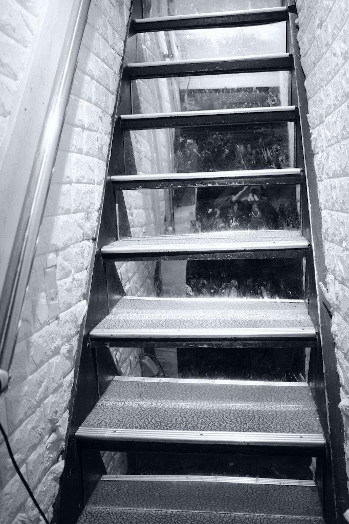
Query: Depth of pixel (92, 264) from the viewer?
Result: 1.45m
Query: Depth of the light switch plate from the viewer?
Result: 1.28m
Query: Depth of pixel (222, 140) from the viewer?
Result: 1.82m
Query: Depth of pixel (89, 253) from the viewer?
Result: 1.45m
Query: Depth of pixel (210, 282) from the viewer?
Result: 1.84m
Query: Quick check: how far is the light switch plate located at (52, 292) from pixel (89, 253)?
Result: 0.21m
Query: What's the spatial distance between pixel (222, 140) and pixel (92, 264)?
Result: 0.64m
